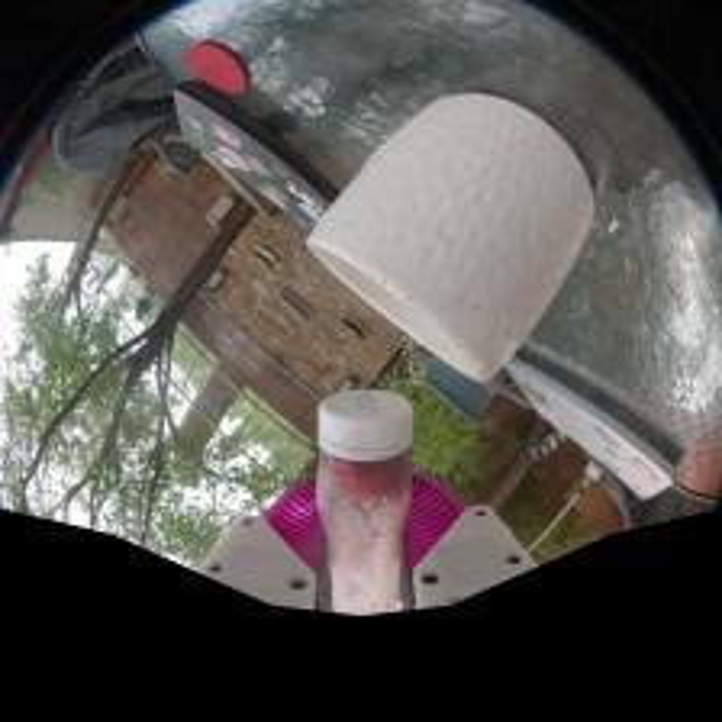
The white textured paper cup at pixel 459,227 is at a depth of 2.7 inches.
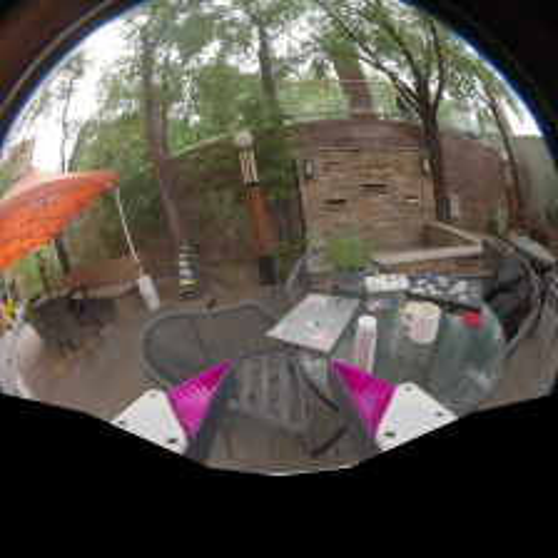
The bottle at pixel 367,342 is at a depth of 16.6 inches.
